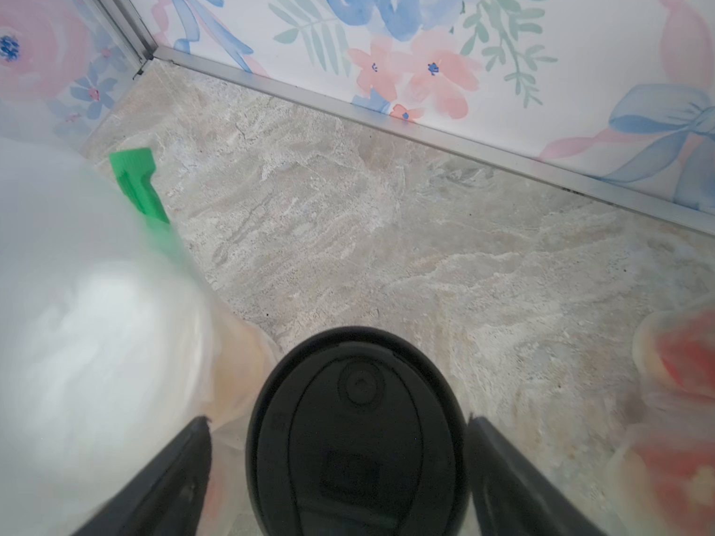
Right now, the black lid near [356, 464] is 0.027 m from the gripper tips.
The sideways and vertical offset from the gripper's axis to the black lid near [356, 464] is 0.004 m to the right and 0.026 m down.
